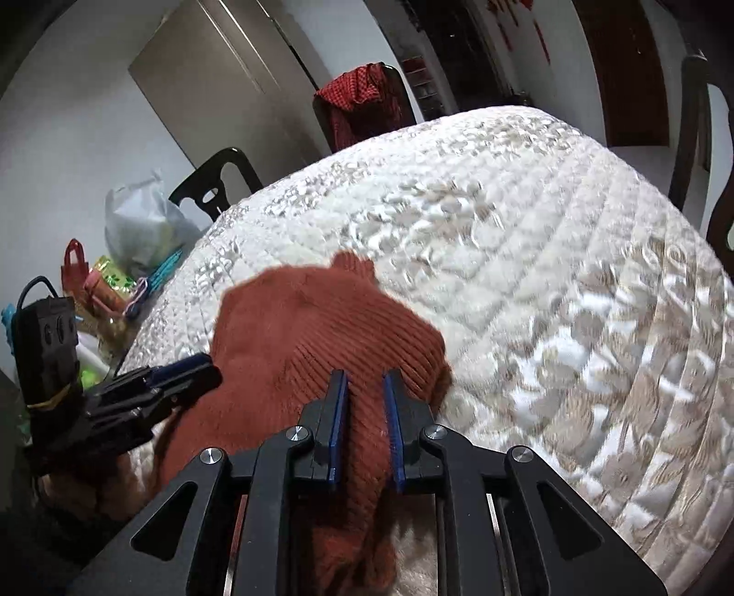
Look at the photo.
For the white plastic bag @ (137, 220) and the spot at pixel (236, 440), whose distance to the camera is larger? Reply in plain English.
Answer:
The white plastic bag @ (137, 220) is further away.
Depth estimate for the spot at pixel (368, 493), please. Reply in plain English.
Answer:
It's roughly 4 inches from the lens.
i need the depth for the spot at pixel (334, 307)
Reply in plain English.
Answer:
Its depth is about 6 inches.
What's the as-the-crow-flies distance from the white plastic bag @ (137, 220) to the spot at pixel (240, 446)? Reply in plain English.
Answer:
roughly 38 inches
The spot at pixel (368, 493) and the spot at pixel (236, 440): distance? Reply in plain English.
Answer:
I'd say 3 inches.
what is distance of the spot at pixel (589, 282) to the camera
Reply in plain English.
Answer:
I'd estimate 5 inches.
